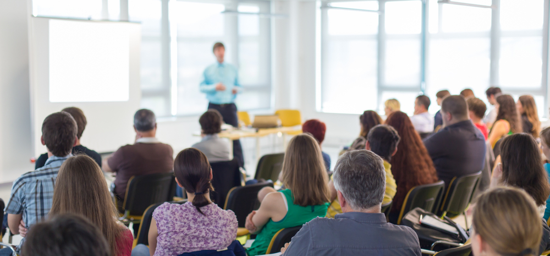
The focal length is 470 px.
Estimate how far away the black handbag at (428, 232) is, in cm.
247.1
